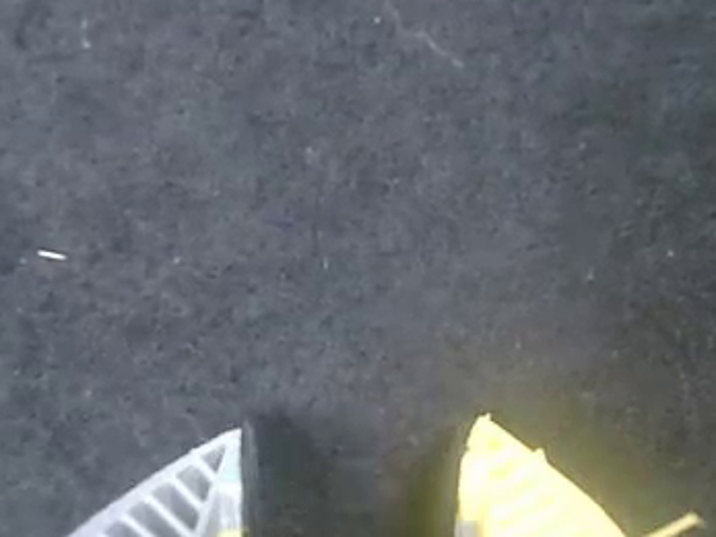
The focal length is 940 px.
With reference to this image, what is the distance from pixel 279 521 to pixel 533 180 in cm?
5.6

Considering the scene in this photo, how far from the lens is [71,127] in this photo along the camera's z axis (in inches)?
4.41

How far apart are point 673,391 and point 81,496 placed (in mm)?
81

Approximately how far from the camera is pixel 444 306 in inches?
4.82

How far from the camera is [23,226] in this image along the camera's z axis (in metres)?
0.114

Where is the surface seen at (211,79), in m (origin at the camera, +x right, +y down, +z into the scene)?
(-0.017, -0.022, 0.113)

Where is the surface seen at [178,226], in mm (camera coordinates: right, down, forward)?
(-22, -5, 116)

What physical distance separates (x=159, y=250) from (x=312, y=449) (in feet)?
0.108

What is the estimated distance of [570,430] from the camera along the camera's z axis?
0.422ft

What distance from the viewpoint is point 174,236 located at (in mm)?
116

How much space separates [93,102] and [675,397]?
8.6 centimetres

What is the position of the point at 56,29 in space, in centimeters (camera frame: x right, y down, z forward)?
(-3.5, -2.7, 11.0)

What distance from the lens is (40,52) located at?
0.110m

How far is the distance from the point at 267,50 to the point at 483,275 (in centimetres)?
3.9

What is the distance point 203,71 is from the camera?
11.3cm

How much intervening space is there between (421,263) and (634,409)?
0.122 ft

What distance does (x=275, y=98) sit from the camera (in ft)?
0.375

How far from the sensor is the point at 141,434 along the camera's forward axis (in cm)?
12.1
